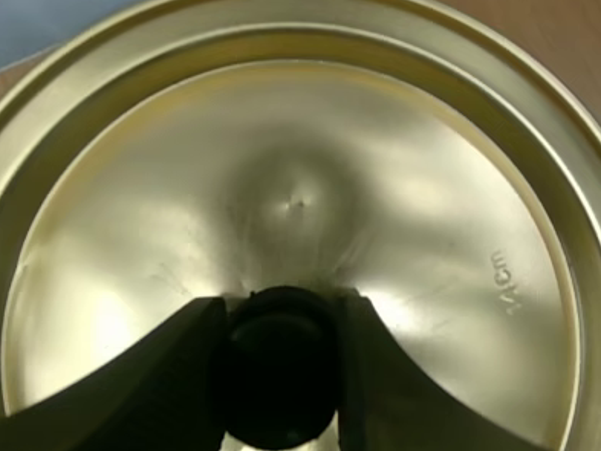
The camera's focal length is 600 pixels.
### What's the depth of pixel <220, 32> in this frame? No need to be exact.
approx. 0.13 m

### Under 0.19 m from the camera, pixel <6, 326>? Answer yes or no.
yes

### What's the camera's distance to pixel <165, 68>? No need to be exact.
approx. 0.14 m

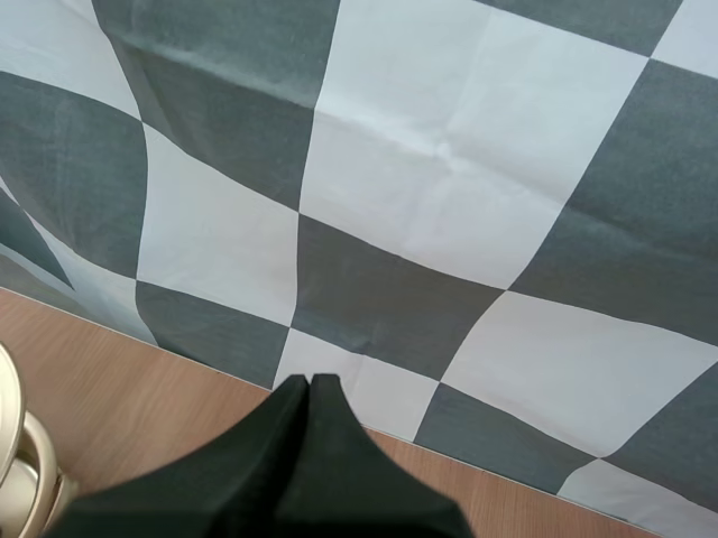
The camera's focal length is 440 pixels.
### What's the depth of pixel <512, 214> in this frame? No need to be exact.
approx. 0.26 m

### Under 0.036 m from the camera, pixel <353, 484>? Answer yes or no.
no

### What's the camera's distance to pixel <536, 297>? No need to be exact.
approx. 0.30 m

